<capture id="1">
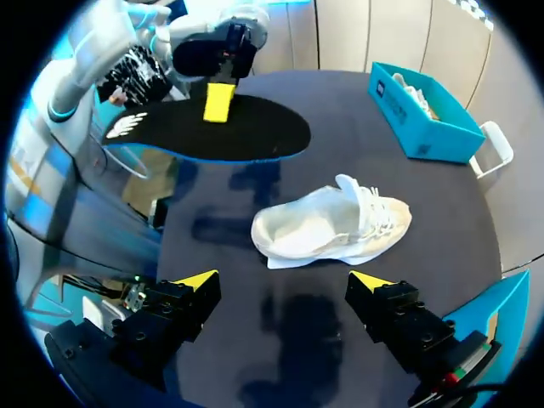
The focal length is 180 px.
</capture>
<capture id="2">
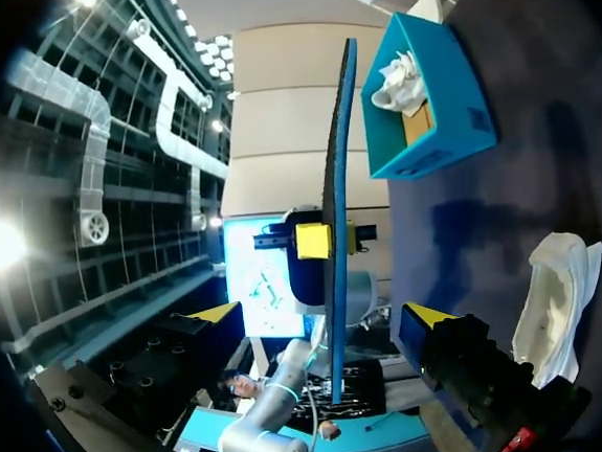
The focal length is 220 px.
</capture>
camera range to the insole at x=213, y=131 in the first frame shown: 5.6 inches
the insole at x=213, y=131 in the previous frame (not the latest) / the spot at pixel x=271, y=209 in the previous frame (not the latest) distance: 5.6 inches
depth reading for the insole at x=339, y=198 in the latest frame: 4.2 inches
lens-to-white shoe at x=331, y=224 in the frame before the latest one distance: 11.7 inches
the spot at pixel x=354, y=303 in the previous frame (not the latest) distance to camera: 3.8 inches
